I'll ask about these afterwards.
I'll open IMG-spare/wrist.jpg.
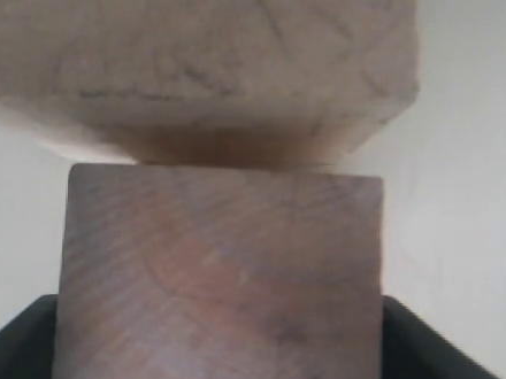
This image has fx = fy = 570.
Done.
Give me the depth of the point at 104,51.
8.9 cm

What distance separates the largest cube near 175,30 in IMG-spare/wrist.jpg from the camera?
9.0 cm

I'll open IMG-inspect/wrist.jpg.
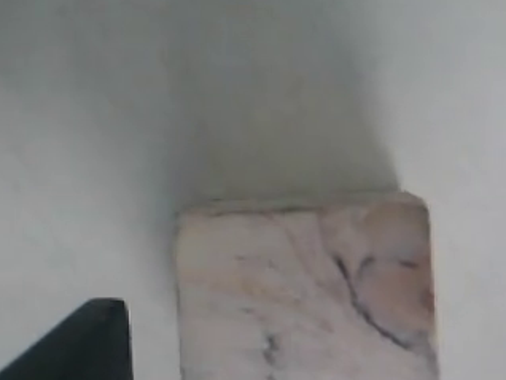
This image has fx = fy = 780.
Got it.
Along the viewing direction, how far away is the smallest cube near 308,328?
12.1 cm

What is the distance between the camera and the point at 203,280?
12.3 cm

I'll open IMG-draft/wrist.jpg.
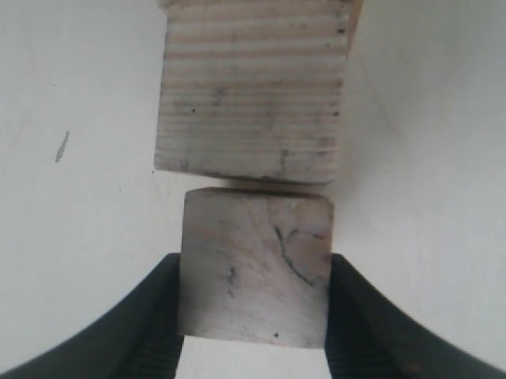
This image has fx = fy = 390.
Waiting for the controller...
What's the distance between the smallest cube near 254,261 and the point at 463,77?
10.7 cm

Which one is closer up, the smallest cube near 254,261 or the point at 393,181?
the smallest cube near 254,261

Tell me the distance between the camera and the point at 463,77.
14.4 cm

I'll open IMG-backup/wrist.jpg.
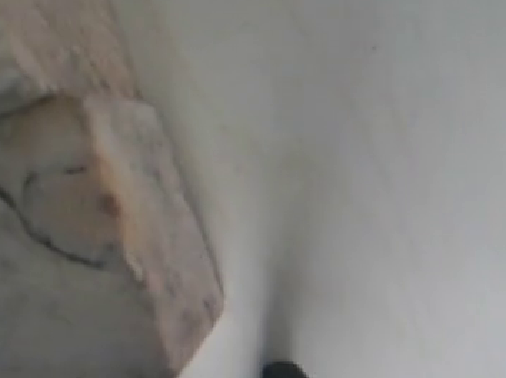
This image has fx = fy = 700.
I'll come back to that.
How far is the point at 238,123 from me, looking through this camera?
12.4 cm

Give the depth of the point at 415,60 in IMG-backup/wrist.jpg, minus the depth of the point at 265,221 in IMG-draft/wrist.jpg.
2.3 cm

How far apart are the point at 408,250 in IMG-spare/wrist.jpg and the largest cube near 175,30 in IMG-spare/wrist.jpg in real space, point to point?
10.4 cm

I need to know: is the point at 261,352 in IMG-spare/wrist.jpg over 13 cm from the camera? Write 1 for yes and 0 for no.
0

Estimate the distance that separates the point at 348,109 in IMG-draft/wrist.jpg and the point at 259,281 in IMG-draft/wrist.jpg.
8.2 cm

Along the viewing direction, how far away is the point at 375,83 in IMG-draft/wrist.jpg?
14.8 cm

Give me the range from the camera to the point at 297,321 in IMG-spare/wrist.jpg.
9.4 cm

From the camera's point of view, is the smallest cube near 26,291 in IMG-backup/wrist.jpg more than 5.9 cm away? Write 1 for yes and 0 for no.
1

